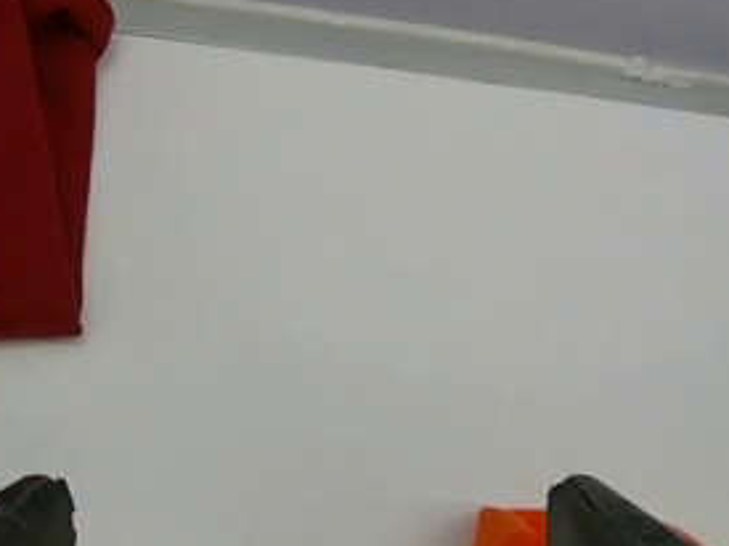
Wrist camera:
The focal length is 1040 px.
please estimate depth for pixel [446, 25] 57.9 cm
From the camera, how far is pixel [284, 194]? 49.9 cm
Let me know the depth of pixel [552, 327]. 48.7 cm
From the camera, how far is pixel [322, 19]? 56.9 cm
